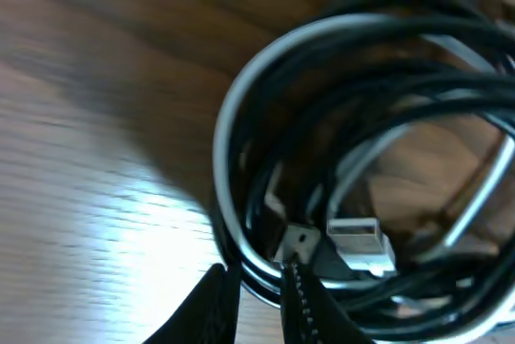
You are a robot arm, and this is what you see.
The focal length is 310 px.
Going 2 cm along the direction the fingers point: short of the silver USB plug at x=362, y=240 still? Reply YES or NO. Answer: NO
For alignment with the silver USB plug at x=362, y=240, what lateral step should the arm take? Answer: 3.3 cm to the right
